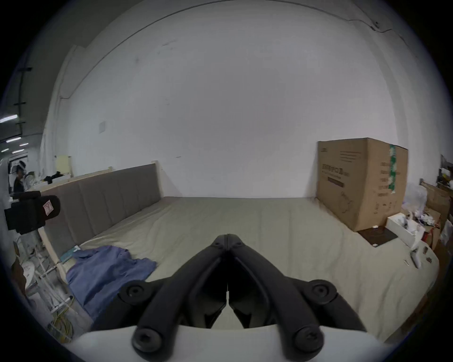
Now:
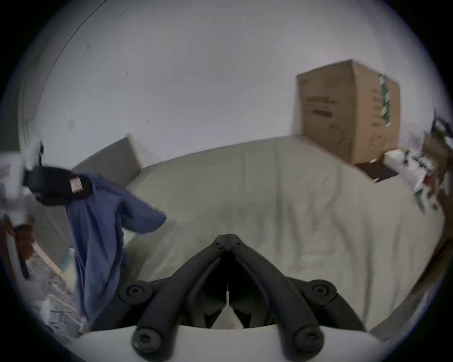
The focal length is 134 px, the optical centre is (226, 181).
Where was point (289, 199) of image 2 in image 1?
[295, 259]
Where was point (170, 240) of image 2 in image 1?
hidden
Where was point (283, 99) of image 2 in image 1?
[303, 163]
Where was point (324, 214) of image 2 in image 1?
[322, 274]
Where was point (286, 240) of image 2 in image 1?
hidden
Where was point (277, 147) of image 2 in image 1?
[291, 209]
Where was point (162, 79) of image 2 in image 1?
[200, 122]
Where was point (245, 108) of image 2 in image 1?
[268, 167]
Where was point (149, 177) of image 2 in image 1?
[168, 208]
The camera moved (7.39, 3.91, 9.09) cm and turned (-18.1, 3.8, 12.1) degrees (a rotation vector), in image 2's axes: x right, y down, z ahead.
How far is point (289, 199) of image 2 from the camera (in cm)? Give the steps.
Match in image 1: (295, 259)
Lens distortion: too large to triangulate
Depth by eye ≈ 40.5 cm
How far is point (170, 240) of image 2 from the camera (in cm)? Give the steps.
Match in image 1: hidden, so can't triangulate
Depth by eye ≈ 36.3 cm
